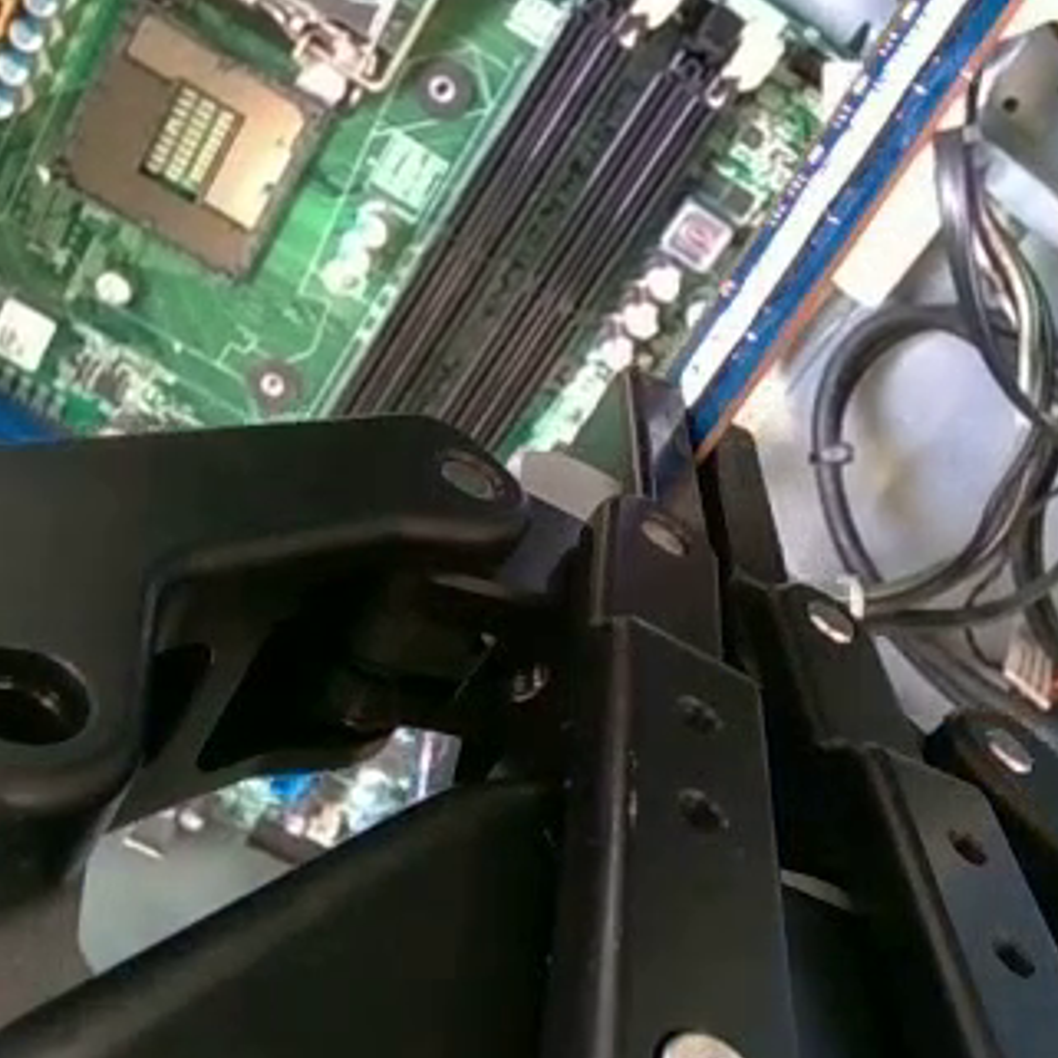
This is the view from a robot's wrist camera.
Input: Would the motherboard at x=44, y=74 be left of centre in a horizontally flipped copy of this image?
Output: no
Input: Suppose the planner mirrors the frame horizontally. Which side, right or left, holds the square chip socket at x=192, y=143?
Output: right
